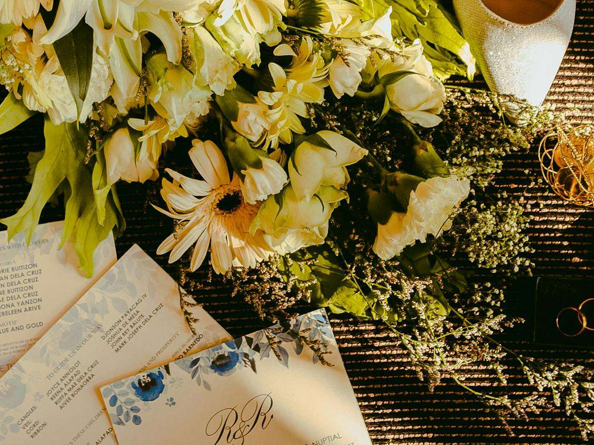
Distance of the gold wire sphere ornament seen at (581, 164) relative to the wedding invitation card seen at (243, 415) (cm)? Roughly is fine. 29
